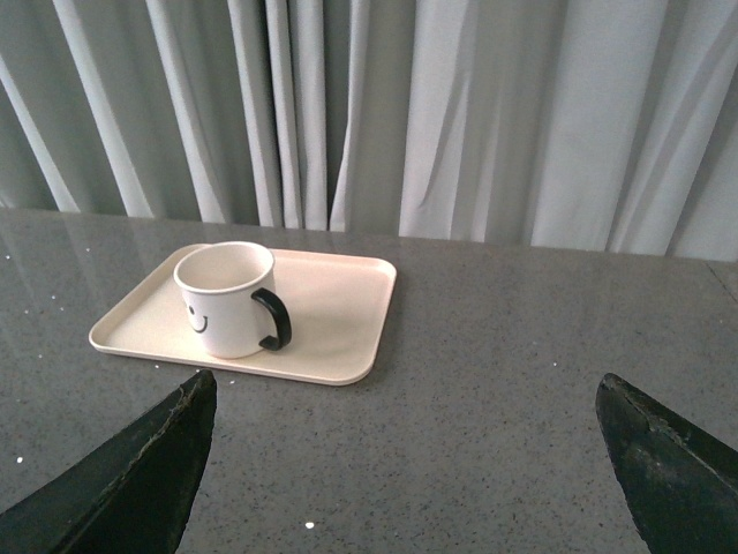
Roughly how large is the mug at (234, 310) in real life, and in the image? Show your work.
True size ≈ 12.1 cm
Edge pixels: (217, 244), (246, 355)
Size in the image = √((246 - 217)² + (355 - 244)²) = 115 px
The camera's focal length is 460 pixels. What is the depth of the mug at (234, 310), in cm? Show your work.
Distance = focal length · true size / size in the image = 460 · 12.1 / 115 = 48.4 cm
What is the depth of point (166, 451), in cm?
7.7
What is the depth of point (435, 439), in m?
0.381
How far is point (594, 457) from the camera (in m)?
0.363
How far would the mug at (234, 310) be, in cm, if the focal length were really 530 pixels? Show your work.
Distance = focal length · true size / size in the image = 530 · 12.1 / 115 = 55.8 cm
